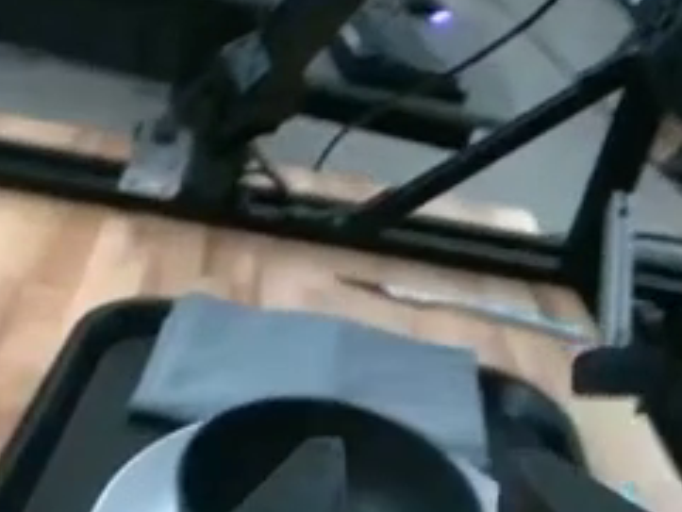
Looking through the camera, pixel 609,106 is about 87.1 cm away.
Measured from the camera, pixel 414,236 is 92.1 cm away.
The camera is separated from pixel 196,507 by 43.7 cm.
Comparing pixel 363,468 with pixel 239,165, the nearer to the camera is pixel 363,468.
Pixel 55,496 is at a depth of 49.5 cm.
